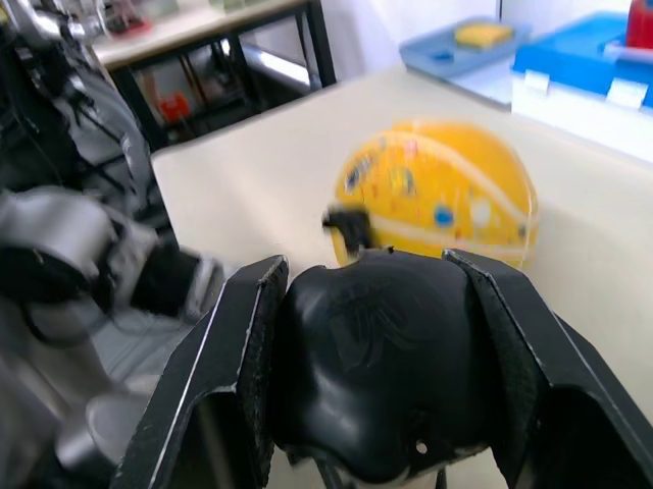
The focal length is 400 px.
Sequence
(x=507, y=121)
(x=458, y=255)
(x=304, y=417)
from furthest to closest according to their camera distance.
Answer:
(x=507, y=121), (x=458, y=255), (x=304, y=417)

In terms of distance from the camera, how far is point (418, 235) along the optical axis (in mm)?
278

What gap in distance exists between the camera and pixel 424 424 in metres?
0.063

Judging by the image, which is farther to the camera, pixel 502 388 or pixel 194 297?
pixel 194 297

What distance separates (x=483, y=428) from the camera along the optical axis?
0.214 feet

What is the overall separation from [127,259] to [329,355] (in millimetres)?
277

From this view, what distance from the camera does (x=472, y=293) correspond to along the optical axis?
0.079 m

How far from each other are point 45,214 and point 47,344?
153mm

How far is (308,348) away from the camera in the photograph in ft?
0.230

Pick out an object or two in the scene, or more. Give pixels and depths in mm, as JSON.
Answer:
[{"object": "black handle", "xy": [372, 357], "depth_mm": 67}, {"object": "ball", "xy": [439, 195], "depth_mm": 273}]

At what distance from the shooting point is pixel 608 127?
0.485 metres

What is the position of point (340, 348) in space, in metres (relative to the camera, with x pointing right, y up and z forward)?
(0.002, -0.019, 0.068)

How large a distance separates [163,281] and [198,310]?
35 millimetres

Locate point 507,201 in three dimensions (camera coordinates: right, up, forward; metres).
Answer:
(0.126, 0.027, 0.277)

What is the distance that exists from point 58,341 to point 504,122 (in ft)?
2.073

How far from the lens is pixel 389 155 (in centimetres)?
29.8

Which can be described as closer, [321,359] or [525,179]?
[321,359]

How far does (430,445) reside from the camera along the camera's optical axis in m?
0.062
